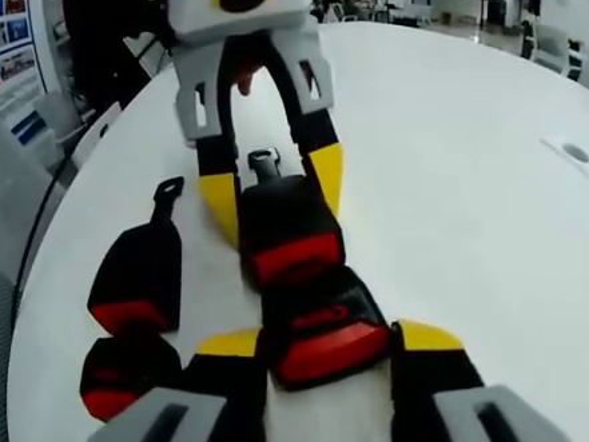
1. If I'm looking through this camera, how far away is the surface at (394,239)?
0.163 meters
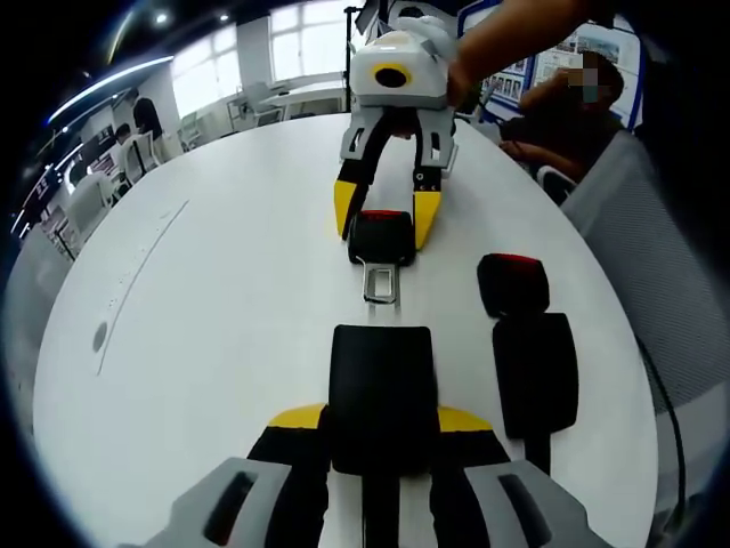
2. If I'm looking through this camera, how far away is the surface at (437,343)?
0.149 meters
